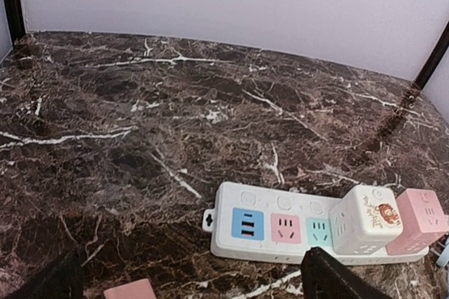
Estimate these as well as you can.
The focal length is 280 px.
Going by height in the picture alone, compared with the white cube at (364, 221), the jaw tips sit lower.
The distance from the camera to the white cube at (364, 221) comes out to 21.0 centimetres.
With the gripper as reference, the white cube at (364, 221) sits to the right.
